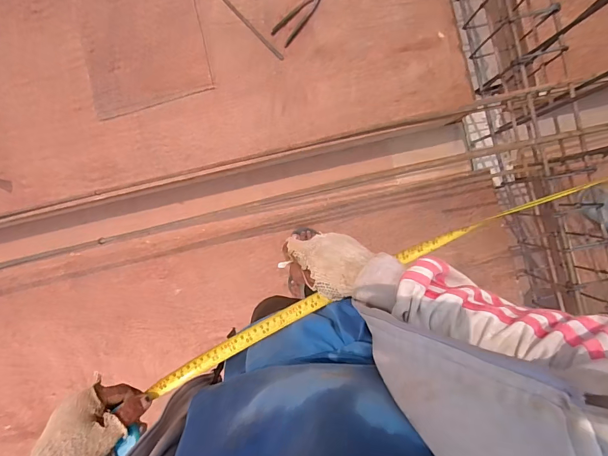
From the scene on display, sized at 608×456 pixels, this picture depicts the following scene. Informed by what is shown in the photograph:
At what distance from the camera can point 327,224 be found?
4.557 feet

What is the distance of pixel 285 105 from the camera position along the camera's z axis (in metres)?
1.33

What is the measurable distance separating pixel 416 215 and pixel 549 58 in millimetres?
590

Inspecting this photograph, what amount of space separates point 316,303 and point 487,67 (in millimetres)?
1397

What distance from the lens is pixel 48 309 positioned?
1388 millimetres

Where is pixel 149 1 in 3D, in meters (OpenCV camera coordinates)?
(-0.565, -0.826, 1.323)

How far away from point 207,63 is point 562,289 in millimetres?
1371

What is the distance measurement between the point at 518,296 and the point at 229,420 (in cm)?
136.3

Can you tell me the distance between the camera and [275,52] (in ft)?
4.34

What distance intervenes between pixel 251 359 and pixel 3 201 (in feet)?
4.81

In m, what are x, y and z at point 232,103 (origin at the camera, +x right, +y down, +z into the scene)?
(-0.264, -0.453, 1.337)

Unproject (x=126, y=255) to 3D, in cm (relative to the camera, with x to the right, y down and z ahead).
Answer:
(-69.2, 10.9, 140.9)

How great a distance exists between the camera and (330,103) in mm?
1333

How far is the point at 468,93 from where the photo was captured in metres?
1.29

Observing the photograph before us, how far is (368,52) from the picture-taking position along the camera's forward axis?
53.00 inches

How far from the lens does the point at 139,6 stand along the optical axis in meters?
1.33

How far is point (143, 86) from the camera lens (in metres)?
1.35

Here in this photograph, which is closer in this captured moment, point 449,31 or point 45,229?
point 449,31

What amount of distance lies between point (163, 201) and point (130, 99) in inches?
15.78
